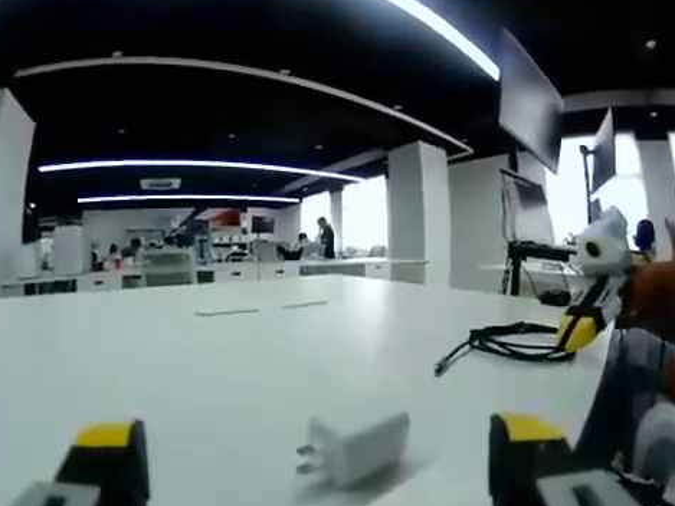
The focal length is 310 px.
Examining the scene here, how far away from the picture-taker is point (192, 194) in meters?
5.856

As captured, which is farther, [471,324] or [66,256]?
[66,256]

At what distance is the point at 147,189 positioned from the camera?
5148mm

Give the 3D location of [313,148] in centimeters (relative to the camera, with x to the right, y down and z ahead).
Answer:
(-39.9, -181.2, 501.8)

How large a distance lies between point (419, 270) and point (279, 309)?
4.088 metres

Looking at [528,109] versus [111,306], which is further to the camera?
[528,109]

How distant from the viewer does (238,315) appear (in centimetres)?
55.0

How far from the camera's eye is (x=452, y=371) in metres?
0.281

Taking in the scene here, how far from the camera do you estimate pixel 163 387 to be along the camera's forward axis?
0.225 metres

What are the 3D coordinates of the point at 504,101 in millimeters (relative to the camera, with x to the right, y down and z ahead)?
(475, -436, 682)

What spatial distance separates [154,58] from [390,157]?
13.042 ft

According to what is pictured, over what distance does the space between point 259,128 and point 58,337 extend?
432.0 cm

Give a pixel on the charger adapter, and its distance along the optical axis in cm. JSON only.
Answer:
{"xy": [351, 447], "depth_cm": 12.1}

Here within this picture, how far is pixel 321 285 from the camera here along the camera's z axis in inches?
40.56

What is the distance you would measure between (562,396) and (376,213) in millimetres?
5923

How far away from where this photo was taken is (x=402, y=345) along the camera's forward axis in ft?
1.229

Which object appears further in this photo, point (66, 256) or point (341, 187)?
point (341, 187)

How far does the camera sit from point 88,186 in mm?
4446
